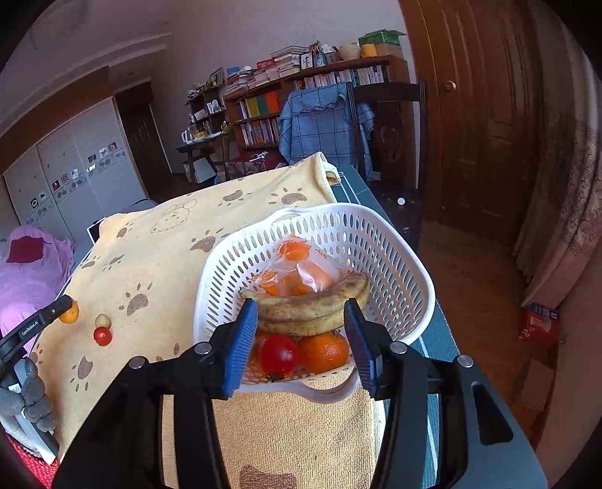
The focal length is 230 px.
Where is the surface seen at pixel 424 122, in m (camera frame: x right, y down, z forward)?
(0.565, -0.559, 0.815)

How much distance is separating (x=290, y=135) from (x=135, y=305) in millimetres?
1334

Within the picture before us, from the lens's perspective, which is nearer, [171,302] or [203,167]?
[171,302]

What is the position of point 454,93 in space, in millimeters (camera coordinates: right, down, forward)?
(856, -844, 840)

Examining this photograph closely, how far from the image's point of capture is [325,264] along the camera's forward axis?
199 mm

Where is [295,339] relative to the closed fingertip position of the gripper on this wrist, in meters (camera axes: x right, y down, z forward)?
(-0.003, 0.027, 0.021)

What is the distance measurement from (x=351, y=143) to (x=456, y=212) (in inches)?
32.28

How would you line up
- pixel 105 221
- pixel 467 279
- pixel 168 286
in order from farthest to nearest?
pixel 467 279
pixel 105 221
pixel 168 286

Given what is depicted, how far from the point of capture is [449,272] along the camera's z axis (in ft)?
3.42

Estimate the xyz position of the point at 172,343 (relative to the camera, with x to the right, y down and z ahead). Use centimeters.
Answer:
(-14.0, 10.8, 21.3)

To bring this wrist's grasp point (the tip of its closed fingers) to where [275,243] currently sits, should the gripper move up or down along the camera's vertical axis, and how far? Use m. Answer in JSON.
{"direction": "up", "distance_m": 0.040}

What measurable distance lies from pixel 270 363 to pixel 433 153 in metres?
1.48

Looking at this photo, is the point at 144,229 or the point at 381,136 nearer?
the point at 144,229

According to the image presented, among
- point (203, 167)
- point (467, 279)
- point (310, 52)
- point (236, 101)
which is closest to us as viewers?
point (467, 279)

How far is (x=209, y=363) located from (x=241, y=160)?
6.026ft

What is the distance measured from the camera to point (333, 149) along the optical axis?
120.2 cm

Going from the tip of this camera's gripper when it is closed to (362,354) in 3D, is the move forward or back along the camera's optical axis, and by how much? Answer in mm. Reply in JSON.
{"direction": "back", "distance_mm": 51}

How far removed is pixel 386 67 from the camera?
2.912 feet

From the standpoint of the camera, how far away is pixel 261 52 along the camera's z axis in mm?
1463

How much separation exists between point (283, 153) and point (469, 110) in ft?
3.91

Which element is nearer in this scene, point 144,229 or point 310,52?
point 144,229

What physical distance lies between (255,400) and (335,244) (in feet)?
0.56

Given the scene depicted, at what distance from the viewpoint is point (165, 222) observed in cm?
44.6

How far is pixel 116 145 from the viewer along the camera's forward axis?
8.144ft

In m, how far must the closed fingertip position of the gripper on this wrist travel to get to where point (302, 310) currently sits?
0.02

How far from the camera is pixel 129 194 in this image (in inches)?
114.74

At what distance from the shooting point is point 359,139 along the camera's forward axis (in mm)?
1077
